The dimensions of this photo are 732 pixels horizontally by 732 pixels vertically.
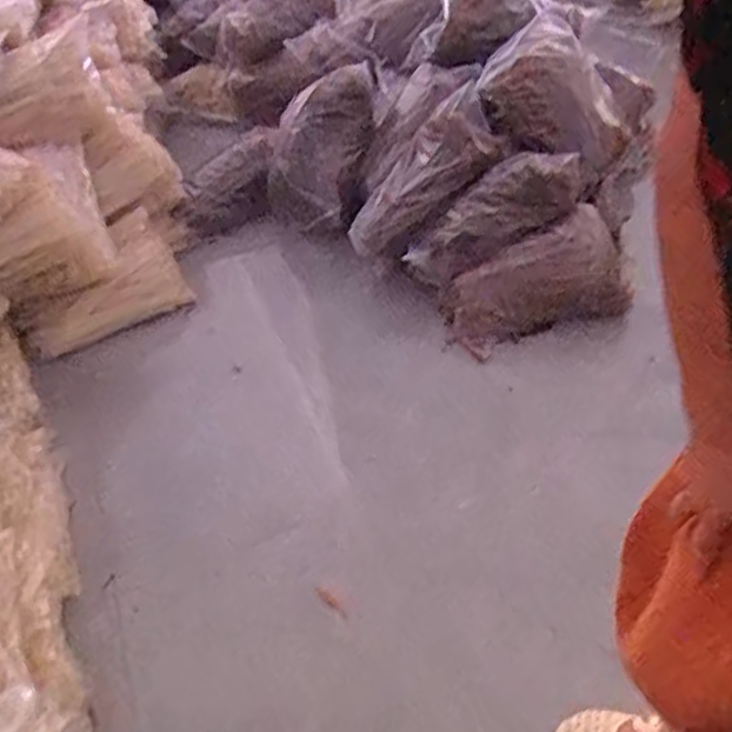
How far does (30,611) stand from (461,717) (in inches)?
25.67

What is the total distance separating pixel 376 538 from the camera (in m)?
1.335

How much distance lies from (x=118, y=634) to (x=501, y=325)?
0.952 m

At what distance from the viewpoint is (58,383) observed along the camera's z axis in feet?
5.021

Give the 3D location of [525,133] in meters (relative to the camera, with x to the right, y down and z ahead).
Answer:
(0.361, -0.526, 1.698)

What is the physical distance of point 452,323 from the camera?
1597mm

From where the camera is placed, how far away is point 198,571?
135.5 centimetres

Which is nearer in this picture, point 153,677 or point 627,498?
point 153,677

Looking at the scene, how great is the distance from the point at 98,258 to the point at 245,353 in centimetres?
38.9

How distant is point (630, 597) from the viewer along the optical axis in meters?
0.784

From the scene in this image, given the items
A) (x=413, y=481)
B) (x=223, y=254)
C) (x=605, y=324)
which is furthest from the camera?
(x=223, y=254)

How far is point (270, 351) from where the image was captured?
1.732 m

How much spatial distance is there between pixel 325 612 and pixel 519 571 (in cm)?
33.4

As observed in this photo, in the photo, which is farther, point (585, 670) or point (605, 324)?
point (605, 324)

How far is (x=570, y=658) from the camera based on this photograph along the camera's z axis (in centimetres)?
114.3

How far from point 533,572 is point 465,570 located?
114 millimetres

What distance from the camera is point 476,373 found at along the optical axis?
1569mm

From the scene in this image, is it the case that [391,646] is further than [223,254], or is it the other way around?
[223,254]

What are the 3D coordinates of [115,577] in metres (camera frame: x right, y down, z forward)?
(-0.438, 0.370, 1.314)

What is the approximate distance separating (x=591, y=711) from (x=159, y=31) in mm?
2160

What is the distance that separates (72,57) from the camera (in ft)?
6.115

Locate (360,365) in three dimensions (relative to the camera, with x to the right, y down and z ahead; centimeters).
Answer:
(-1.2, -0.1, 164.2)

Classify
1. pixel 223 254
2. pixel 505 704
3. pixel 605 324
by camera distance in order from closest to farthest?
pixel 505 704 < pixel 605 324 < pixel 223 254
